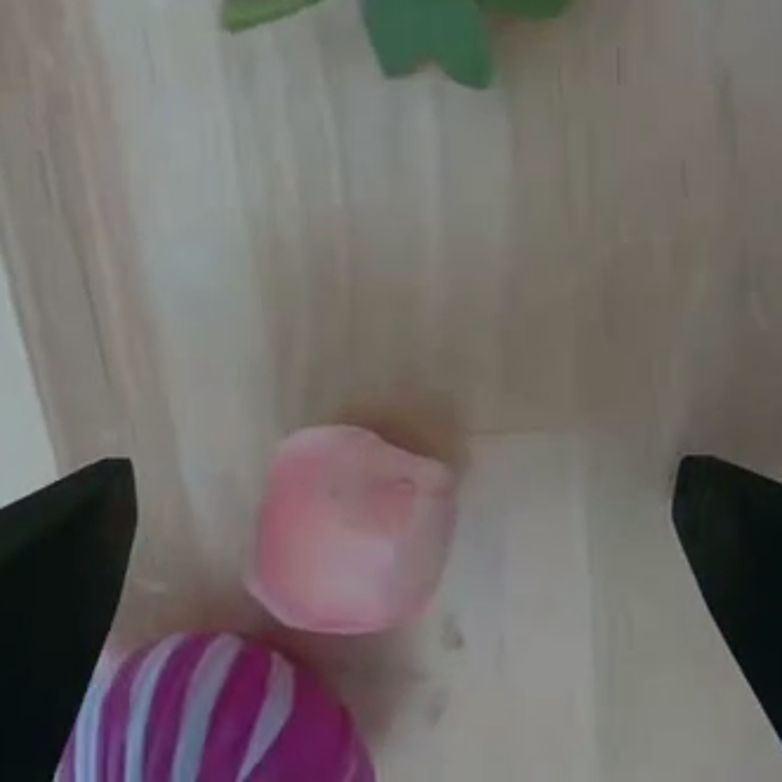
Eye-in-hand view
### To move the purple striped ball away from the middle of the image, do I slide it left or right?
left

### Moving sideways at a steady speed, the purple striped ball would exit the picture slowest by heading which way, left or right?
right

